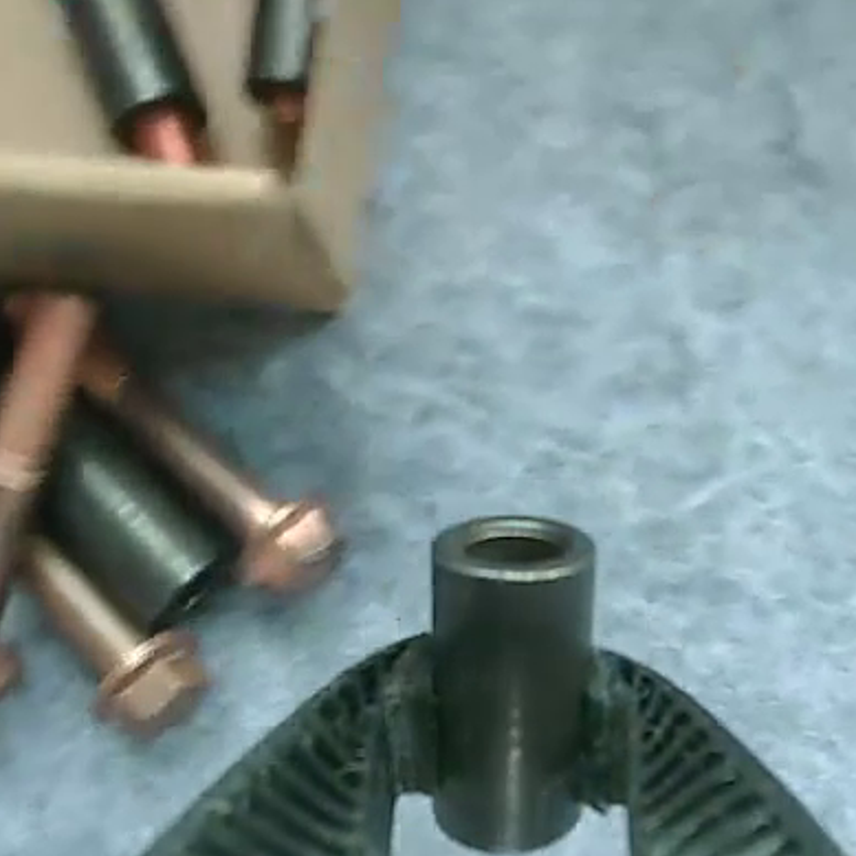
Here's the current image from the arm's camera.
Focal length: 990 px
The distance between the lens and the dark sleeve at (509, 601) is 10.4 cm.
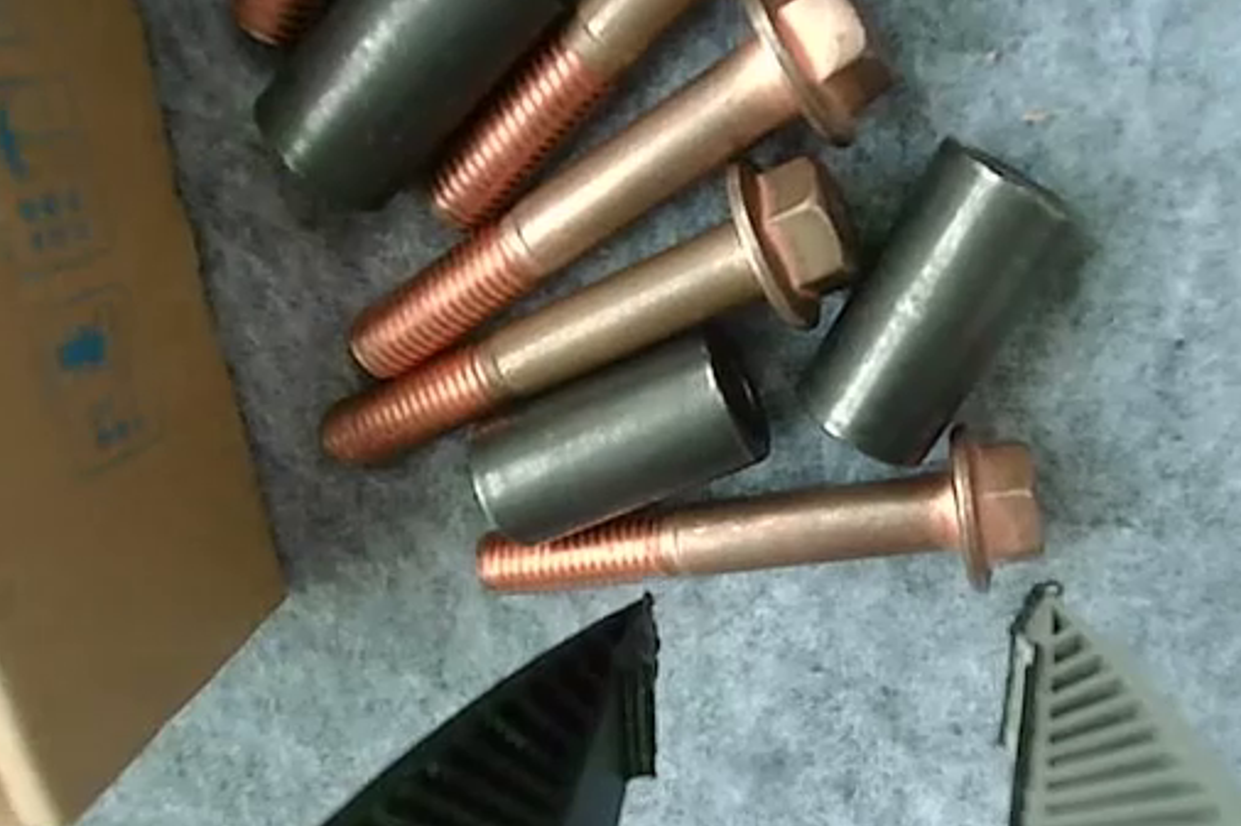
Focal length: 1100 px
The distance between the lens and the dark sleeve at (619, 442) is 13.2 cm.
